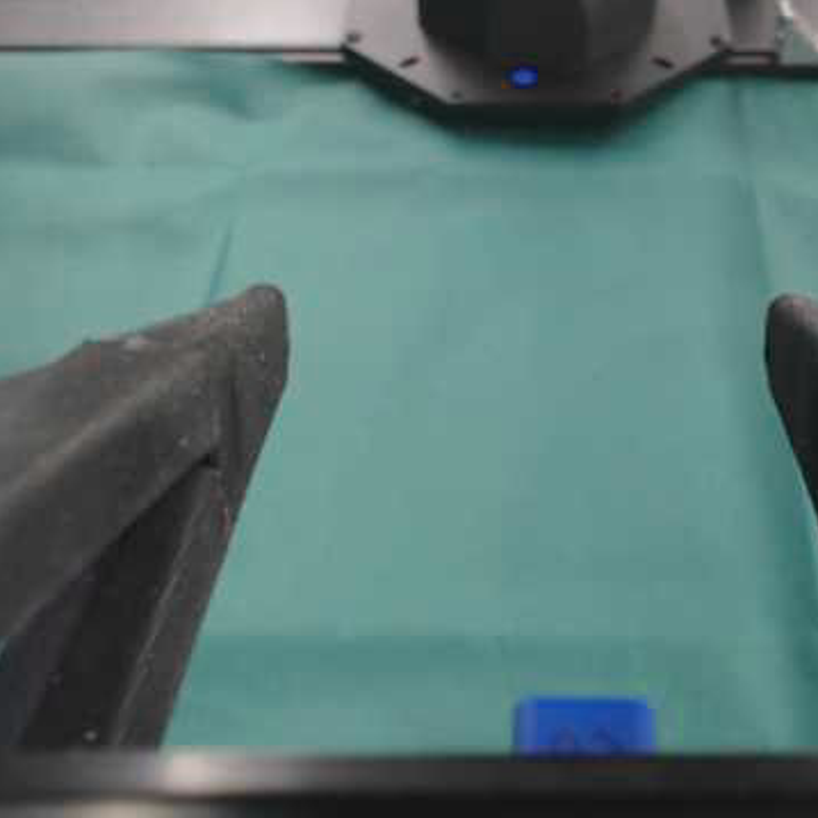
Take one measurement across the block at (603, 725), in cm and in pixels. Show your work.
Physical size: about 3.9 cm
Endpoints: (513, 725), (655, 725)
Size in pixels = 655 - 513 = 142 px
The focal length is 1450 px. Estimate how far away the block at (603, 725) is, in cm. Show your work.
Distance = focal length * physical size / size in pixels = 1450 * 3.9 / 142 = 39.8 cm
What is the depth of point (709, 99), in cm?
73.1
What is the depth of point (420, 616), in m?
0.489
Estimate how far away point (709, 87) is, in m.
0.738
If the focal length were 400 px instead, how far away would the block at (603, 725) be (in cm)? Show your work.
Distance = focal length * physical size / size in pixels = 400 * 3.9 / 142 = 11.0 cm
